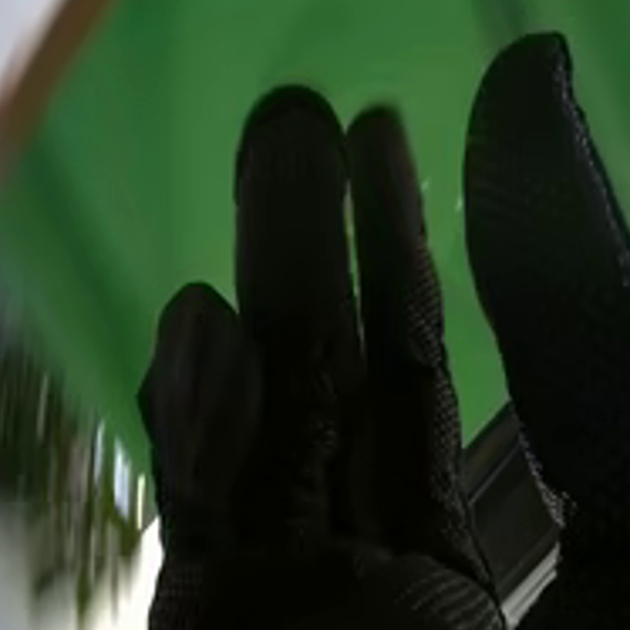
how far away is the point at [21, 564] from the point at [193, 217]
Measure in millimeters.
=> Best guess: 2194 mm.
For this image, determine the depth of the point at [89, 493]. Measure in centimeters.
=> 266.1 cm from the camera.
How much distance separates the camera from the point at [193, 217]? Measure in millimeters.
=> I'd say 1263 mm.
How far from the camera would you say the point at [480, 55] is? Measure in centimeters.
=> I'd estimate 117.9 cm.
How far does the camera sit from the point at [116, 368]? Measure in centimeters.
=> About 128.2 cm.
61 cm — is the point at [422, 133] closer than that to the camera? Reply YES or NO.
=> NO.
